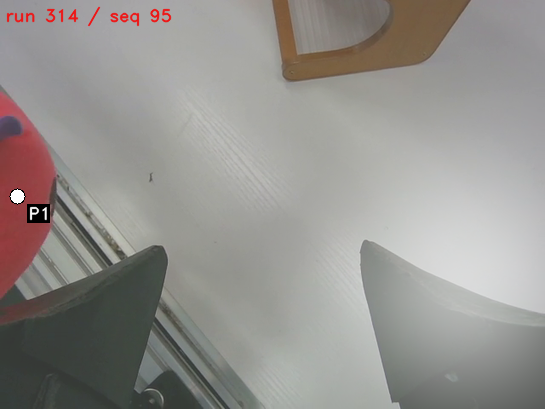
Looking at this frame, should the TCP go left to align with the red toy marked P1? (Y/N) Y
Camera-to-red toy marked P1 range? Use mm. 128 mm
